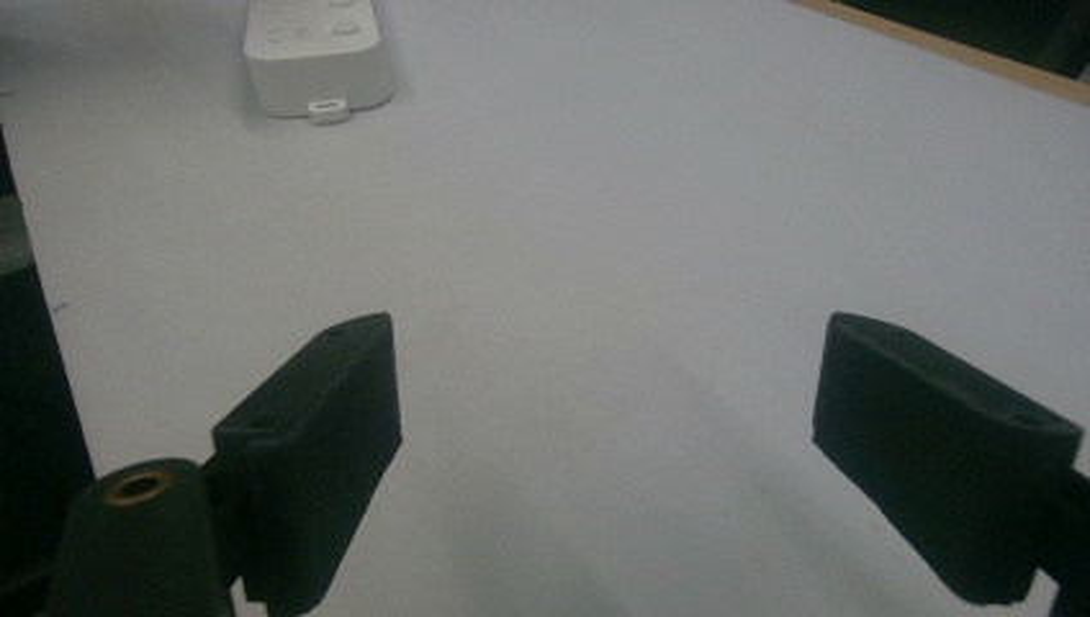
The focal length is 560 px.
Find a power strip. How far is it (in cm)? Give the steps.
Position in the image: (314, 50)
Opposite edges: (248, 61), (386, 61)
Size in pixels = 386 - 248 = 138 px
Actual size ≈ 6.6 cm
Depth = focal length * actual size / size in pixels = 560 * 6.6 / 138 = 26.8 cm
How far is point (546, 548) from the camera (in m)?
0.145
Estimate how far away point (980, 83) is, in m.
0.349
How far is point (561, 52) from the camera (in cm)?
36.1
